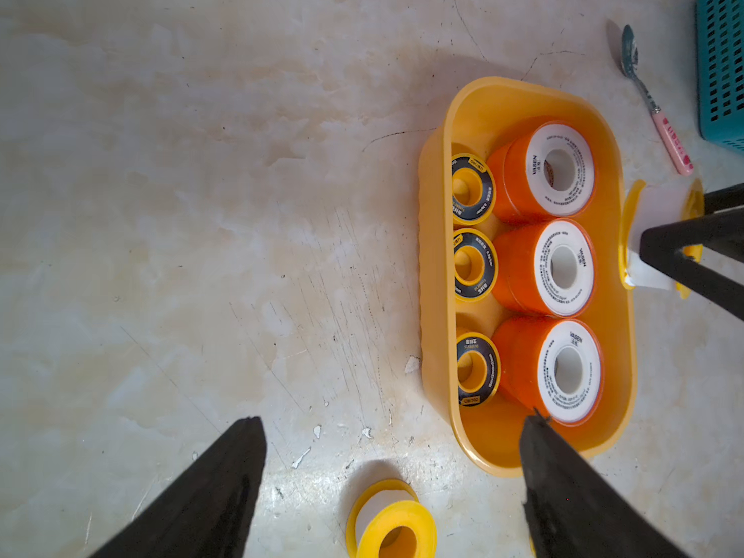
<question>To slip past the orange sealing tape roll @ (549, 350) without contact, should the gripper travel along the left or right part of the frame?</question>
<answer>left</answer>
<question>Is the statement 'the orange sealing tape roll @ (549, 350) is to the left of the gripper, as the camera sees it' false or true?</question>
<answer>false</answer>
